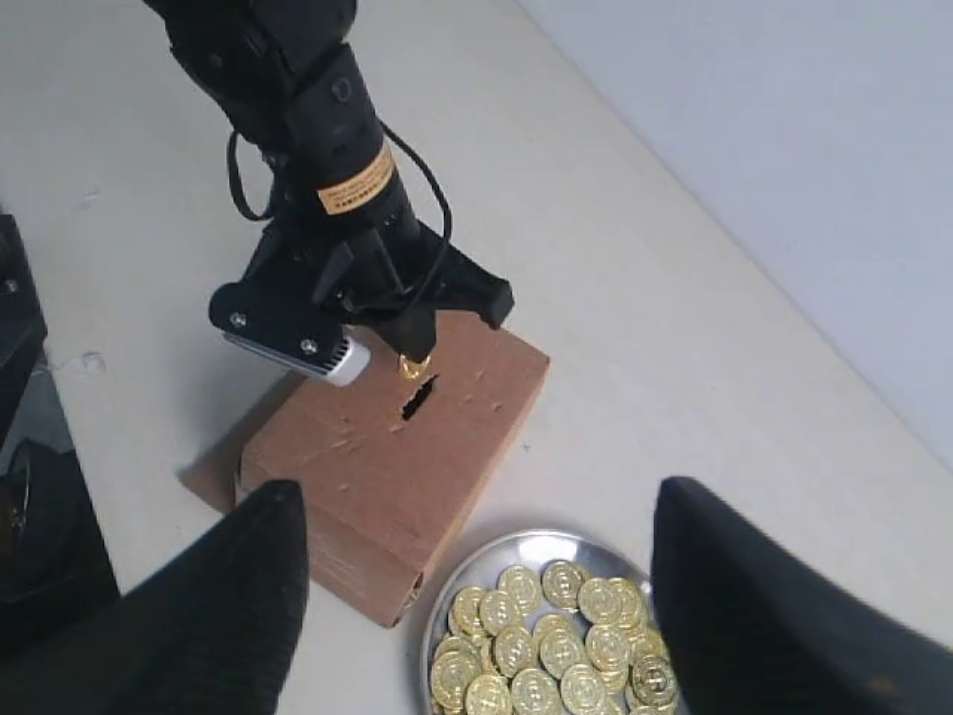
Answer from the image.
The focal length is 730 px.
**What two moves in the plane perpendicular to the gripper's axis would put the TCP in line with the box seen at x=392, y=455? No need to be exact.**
left: 5 cm and down: 17 cm

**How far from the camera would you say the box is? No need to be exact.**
approx. 48 cm

